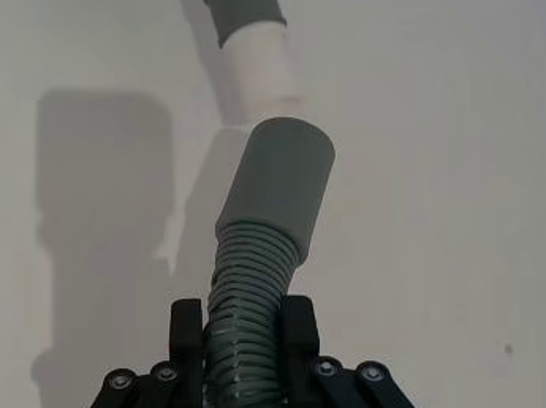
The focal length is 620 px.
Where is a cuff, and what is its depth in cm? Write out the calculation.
Position in the image: (276, 185)
Opposite edges: (238, 170), (321, 200)
Span in the image = √((321 - 238)² + (200 - 170)²) = 88 px
Physical span ≈ 2.6 cm
Distance = focal length · physical span / span in the image = 620 · 2.6 / 88 = 18.3 cm
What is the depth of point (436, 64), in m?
0.372
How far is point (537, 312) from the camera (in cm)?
36.0
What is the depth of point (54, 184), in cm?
24.2
